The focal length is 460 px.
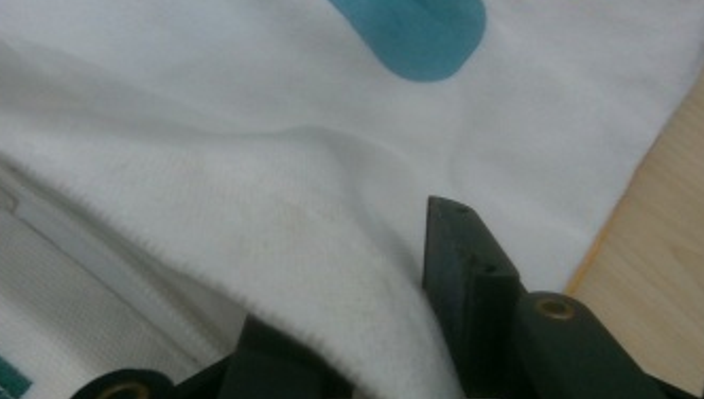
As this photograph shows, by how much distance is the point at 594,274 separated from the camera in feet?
0.551

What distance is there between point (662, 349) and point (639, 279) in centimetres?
2.6

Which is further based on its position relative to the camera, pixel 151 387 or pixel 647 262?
pixel 647 262

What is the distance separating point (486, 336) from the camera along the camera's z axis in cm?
7.2

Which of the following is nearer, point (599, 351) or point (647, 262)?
point (599, 351)

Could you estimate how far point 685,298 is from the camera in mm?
173

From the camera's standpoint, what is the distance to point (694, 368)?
159 millimetres

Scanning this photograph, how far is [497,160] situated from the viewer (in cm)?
17.6

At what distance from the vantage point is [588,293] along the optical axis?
163 millimetres

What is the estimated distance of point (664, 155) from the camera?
8.28 inches

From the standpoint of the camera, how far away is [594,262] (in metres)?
0.171

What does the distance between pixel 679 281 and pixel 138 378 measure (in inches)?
7.64

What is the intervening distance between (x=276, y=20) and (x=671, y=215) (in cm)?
18.1

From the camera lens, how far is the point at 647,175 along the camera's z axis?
20.1 cm

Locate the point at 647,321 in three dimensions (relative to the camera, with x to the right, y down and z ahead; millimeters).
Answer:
(106, 44, 164)

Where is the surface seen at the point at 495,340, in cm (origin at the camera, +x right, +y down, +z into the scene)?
(2.2, 2.2, 7.2)

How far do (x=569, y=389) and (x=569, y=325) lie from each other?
14 millimetres

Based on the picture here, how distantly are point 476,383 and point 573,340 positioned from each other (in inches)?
0.73

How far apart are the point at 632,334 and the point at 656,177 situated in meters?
0.079

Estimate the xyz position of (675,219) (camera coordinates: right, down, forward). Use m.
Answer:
(0.135, 0.008, 0.192)

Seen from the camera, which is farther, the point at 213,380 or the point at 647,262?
the point at 647,262
